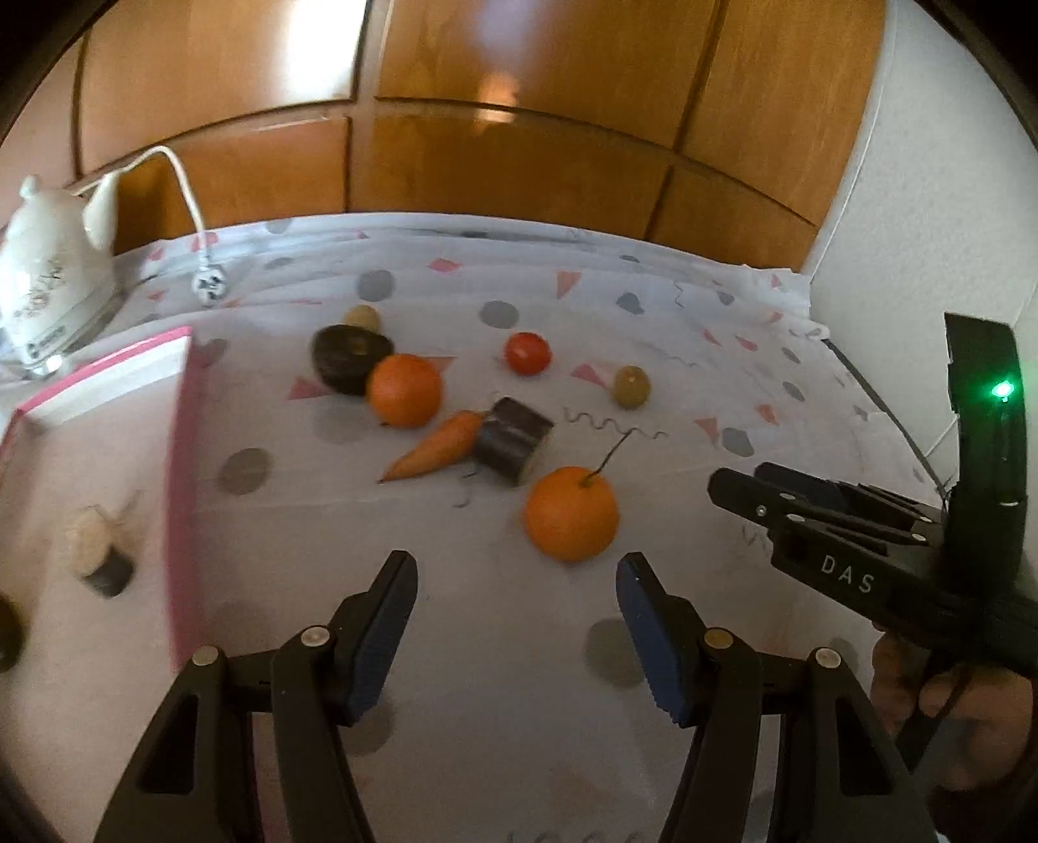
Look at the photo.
Is the red tomato located at 527,354 less wide than 50 millimeters? Format: JSON
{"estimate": true}
The pink-rimmed tray located at 184,454 is fixed. To meet it, should the red tomato located at 527,354 go farther from the camera or closer to the camera? Reply with one of those two words. Format: JSON
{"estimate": "closer"}
which way does the smaller orange located at 405,390 need to move to get to the yellow-green fruit located at 632,386? left or right? Format: JSON
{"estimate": "right"}
In the picture, would the yellow-green fruit located at 632,386 be moved right or left to get to the carrot located at 434,447? Format: JSON
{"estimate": "left"}
Toward which side of the frame must the pink-rimmed tray located at 184,454 be moved to get to the carrot located at 434,447? Say left or right. Format: JSON
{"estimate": "right"}
